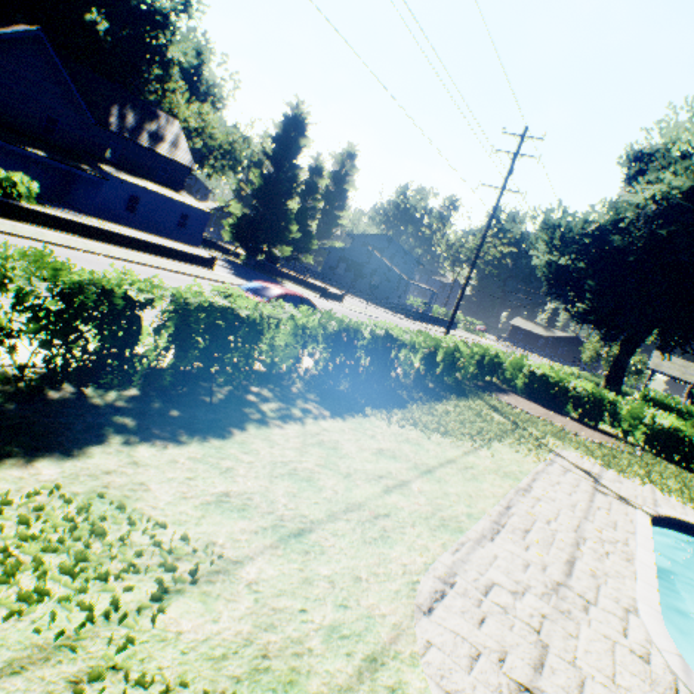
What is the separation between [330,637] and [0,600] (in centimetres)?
250

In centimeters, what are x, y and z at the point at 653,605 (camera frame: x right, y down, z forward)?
(443, 371, 686)

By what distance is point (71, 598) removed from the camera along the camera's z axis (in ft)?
12.4

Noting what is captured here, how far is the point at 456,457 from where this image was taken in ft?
34.2

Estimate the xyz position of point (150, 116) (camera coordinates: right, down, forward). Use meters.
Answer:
(-18.96, -22.46, 45.54)

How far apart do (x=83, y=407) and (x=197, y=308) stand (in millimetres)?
2166

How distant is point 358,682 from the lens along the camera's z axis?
3.96 meters

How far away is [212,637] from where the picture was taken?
3910 mm

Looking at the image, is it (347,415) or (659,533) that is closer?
(347,415)

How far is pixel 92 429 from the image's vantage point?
20.6 ft

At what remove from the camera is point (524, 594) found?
6057mm

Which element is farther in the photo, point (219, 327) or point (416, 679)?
point (219, 327)

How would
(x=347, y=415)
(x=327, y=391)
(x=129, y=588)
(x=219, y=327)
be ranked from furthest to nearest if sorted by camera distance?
(x=327, y=391) → (x=347, y=415) → (x=219, y=327) → (x=129, y=588)

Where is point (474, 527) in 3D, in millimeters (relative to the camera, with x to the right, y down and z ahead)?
(1978, 2754, 7395)

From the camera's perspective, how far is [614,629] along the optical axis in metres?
5.98

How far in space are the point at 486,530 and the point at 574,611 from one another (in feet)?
5.35

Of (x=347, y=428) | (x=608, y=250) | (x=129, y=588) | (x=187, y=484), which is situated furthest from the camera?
(x=608, y=250)

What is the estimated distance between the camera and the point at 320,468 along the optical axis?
7530mm

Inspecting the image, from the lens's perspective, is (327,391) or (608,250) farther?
(608,250)

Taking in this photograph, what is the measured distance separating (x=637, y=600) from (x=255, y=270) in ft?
129

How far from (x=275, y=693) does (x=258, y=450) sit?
394cm

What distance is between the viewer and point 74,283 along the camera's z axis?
6279mm

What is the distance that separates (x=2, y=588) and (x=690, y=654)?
14.9 meters
